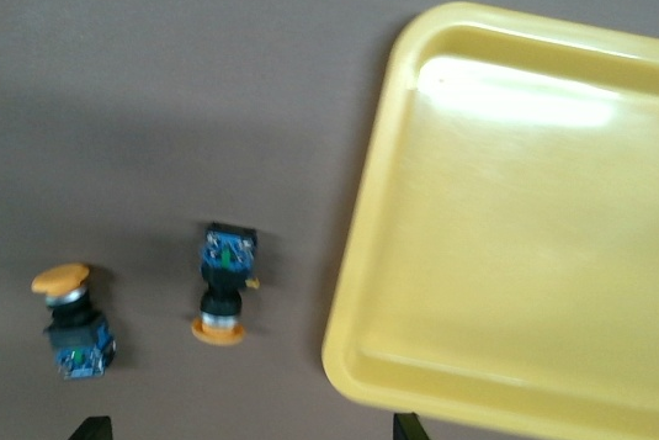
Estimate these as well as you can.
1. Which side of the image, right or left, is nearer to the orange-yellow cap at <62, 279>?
left
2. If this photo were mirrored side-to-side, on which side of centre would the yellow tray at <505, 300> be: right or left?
left
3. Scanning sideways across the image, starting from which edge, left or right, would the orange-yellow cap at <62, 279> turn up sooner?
left
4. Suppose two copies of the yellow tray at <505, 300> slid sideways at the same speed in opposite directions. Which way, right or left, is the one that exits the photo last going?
left
